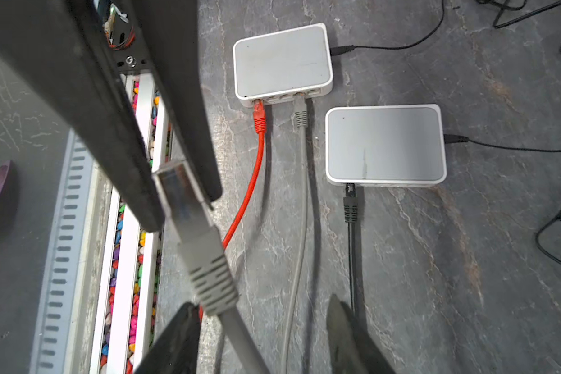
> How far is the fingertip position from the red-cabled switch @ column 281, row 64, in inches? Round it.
The distance from the fingertips to the red-cabled switch @ column 281, row 64 is 10 in.
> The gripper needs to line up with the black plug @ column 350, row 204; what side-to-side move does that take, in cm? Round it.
The arm's lateral step to align the jaws with the black plug @ column 350, row 204 is 8 cm right.
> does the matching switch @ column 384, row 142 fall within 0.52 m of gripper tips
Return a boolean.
true
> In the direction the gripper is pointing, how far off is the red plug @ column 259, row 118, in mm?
In the gripper's forward direction, the gap from the tips to the red plug @ column 259, row 118 measures 236 mm.
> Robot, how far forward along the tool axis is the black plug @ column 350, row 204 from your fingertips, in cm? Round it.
Projected onto the approach axis, the distance from the fingertips to the black plug @ column 350, row 204 comes to 16 cm.
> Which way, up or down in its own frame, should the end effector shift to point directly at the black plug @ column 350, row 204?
To aim directly at the black plug @ column 350, row 204, the end effector must shift, in its own frame, down.
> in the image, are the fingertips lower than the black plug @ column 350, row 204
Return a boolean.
True.
